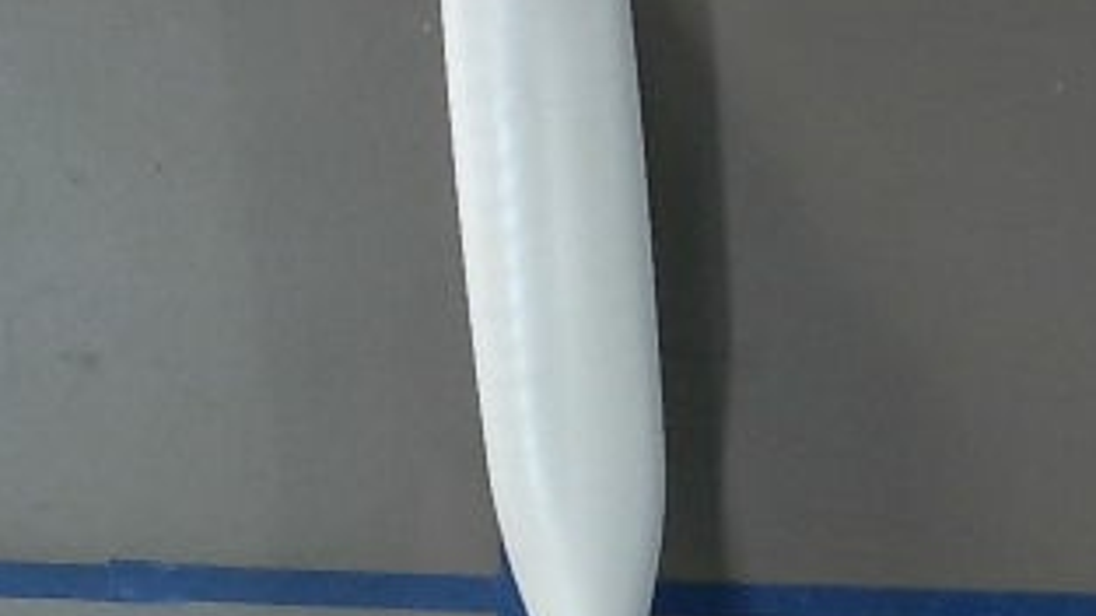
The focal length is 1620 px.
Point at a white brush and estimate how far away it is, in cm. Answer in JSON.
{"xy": [548, 166], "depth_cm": 32.7}
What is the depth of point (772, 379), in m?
0.394
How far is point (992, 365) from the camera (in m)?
0.392
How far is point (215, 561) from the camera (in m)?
0.405
